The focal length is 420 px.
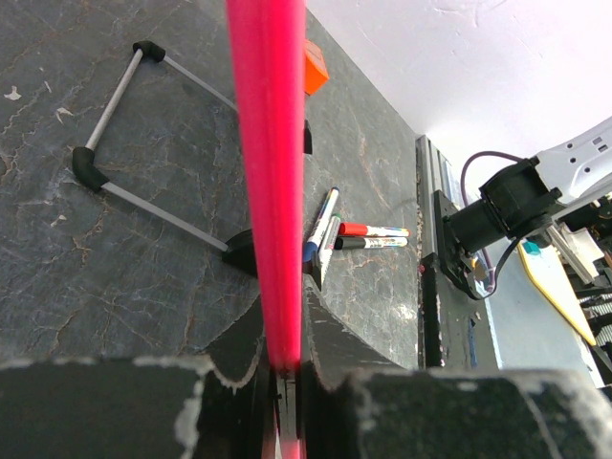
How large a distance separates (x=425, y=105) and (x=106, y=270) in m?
0.734

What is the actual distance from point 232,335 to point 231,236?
192 mm

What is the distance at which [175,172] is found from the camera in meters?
0.273

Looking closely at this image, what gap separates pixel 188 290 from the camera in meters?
0.233

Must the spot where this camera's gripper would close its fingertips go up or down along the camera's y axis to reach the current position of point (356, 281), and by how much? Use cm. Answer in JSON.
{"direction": "down", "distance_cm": 2.7}

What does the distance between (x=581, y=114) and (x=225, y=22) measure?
68.4cm

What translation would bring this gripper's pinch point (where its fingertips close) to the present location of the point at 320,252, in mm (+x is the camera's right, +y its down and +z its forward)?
(18, 0, 186)

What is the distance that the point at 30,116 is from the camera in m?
0.215

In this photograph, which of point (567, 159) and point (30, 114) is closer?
point (30, 114)

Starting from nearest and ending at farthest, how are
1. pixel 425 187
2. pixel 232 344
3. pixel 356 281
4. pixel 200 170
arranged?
pixel 232 344 → pixel 200 170 → pixel 356 281 → pixel 425 187

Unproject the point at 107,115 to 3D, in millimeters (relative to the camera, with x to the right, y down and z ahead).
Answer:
(-124, -71, 254)

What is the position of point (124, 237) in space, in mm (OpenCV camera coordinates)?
(-98, 4, 220)

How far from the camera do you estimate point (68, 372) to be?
0.034 metres

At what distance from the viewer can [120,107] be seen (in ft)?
0.875

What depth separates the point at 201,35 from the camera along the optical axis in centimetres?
39.2

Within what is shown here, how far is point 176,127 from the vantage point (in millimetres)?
297

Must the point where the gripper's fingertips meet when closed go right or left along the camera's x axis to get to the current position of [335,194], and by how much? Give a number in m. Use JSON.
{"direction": "right", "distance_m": 0.034}

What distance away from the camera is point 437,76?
77.0 centimetres

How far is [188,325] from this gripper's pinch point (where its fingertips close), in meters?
0.098

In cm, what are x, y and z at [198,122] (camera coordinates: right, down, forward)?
(-8.4, -8.3, 31.9)

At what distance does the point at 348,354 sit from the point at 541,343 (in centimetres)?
72.0

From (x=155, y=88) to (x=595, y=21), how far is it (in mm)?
733

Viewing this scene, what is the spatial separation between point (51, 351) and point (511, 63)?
2.678 ft

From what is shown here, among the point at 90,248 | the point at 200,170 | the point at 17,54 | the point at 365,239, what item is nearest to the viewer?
the point at 90,248

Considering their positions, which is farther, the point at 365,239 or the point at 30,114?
the point at 365,239

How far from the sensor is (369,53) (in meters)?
0.759

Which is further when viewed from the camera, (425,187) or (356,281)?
(425,187)
